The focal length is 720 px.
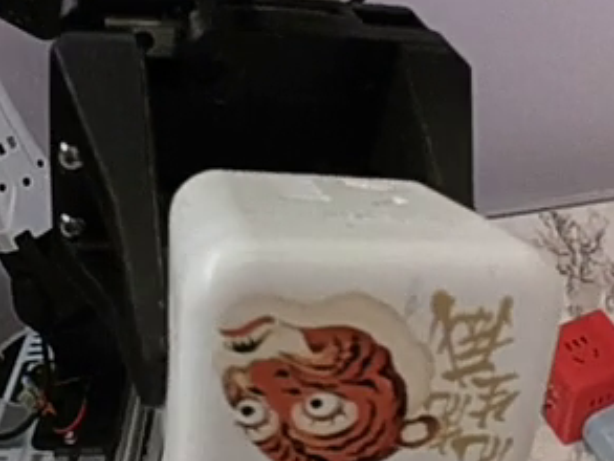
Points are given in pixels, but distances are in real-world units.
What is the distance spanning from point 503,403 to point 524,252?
2.3 cm

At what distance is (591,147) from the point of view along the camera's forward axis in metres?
0.733

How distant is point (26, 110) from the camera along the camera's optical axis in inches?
25.82

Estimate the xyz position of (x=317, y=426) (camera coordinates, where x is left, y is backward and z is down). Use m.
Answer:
(-0.001, -0.099, 0.027)

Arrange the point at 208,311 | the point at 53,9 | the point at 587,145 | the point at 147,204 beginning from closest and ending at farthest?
the point at 208,311 < the point at 147,204 < the point at 53,9 < the point at 587,145

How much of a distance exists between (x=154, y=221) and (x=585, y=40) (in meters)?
0.639

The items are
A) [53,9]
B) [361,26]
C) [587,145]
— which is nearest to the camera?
[361,26]

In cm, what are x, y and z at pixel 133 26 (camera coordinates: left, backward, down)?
(4.3, -16.9, -5.0)

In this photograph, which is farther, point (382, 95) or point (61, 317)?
point (61, 317)

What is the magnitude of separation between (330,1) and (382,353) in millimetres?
124

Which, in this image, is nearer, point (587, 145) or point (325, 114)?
point (325, 114)

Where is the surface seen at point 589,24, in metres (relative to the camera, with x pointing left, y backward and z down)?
(-0.280, -0.655, -0.198)

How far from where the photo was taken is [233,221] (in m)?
0.101

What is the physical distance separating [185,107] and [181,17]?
2.3cm

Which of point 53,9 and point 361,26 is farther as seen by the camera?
point 53,9

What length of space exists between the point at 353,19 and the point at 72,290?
373mm

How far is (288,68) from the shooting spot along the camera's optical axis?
17.5cm

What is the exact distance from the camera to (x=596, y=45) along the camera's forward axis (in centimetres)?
66.7

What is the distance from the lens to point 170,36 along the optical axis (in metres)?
0.170

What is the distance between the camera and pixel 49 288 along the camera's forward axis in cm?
48.6

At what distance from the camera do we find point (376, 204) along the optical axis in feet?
0.392

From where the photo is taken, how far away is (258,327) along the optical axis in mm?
94

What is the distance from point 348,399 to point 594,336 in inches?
16.28
